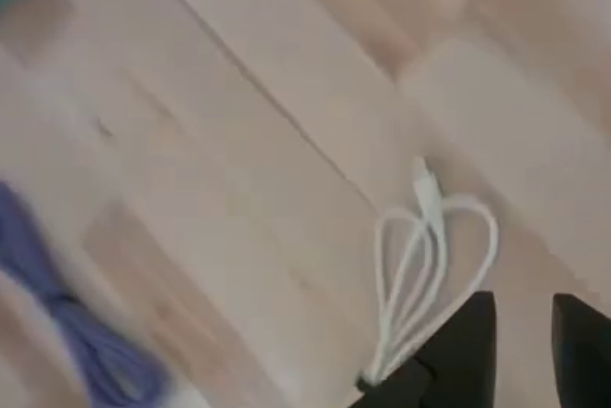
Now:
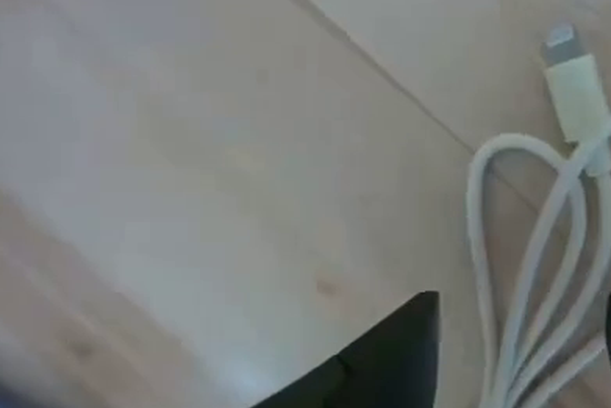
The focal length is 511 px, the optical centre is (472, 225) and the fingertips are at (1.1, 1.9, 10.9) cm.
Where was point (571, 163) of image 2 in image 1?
[422, 222]
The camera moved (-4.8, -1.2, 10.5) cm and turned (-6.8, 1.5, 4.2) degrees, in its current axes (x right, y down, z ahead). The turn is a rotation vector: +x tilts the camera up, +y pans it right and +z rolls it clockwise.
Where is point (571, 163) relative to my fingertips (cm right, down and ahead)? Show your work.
In image 1: (422, 222)
Lens distortion: small
With the camera's turn undone = (422, 222) rotated by (6.8, -1.5, -4.2) degrees = (406, 165)
Shift in x = 406 - 571 = -165 px
Pixels from centre = 406 - 472 = -66 px
Depth = (focal length * move right - pixels from centre * move ahead) / shift = (511 * (-4.8) - (-66) * 10.5) / (-165) = (-2452.8 - (-693)) / (-165) = -1759.8 / (-165) = 10.7 cm
Right of the camera = (x - centre x) * depth / focal length = (571 - 472) * 10.7 / 511 = 2.1 cm
Down from the camera = (y - centre y) * depth / focal length = (163 - 225) * 10.7 / 511 = -1.3 cm
From the fingertips = (right, down, depth) - fingertips = (2.1, -1.3, 10.7) - (1.1, 1.9, 10.9) = (1.0, -3.2, -0.2) cm
Would closing now pinch that exact spot? no
